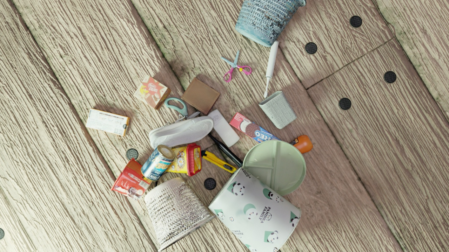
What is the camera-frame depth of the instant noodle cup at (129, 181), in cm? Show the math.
Edge pixels: (134, 158), (112, 190)
Actual size parallel to the image plane ~ 14.1 cm
Size in the image = sqrt((134 - 112)**2 + (190 - 158)**2) = 39 px
Focal length ~ 320 px
Distance = focal length * actual size / size in the image = 320 * 14.1 / 39 = 115.7 cm
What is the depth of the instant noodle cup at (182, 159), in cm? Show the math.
Edge pixels: (166, 170), (200, 170)
Actual size parallel to the image plane ~ 12.8 cm
Size in the image = 200 - 166 = 34 px
Distance = focal length * actual size / size in the image = 320 * 12.8 / 34 = 120.5 cm
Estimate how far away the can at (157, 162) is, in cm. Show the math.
Edge pixels: (169, 147), (146, 178)
Actual size parallel to the image plane ~ 13.4 cm
Size in the image = sqrt((169 - 146)**2 + (178 - 147)**2) = 39 px
Distance = focal length * actual size / size in the image = 320 * 13.4 / 39 = 109.9 cm
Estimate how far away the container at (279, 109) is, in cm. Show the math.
Edge pixels: (269, 96), (288, 124)
Actual size parallel to the image plane ~ 12.6 cm
Size in the image = sqrt((288 - 269)**2 + (124 - 96)**2) = 34 px
Distance = focal length * actual size / size in the image = 320 * 12.6 / 34 = 118.6 cm
